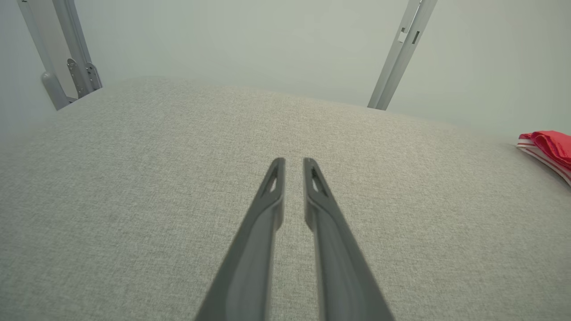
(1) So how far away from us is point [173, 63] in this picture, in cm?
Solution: about 71.1 centimeters
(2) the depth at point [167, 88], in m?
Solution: about 0.385 meters
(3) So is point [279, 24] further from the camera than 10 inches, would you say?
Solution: yes
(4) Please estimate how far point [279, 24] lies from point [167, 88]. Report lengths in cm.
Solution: about 40.2 centimeters
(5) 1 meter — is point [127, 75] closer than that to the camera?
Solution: yes
